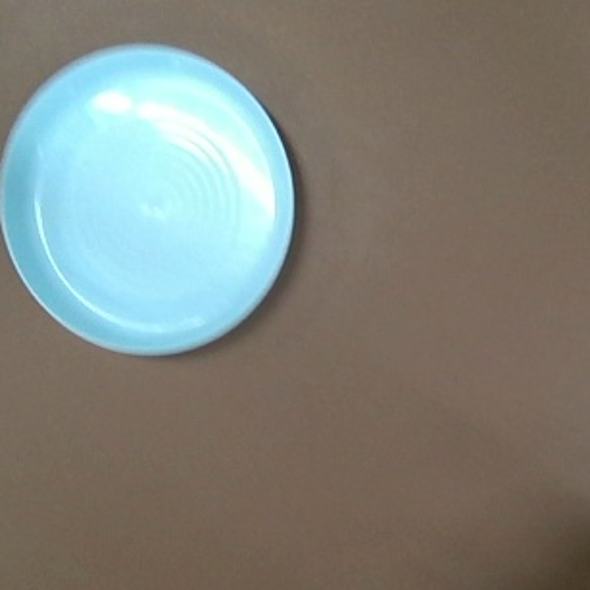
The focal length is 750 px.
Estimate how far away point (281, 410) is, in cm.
48.2
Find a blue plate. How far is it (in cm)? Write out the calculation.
Location: (148, 195)
Endpoints: (146, 47), (146, 354)
Span in pixels = 354 - 47 = 307 px
Physical span: about 18.8 cm
Depth = focal length * physical span / span in pixels = 750 * 18.8 / 307 = 45.9 cm
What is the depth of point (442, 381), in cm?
47.4
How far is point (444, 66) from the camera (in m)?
0.456
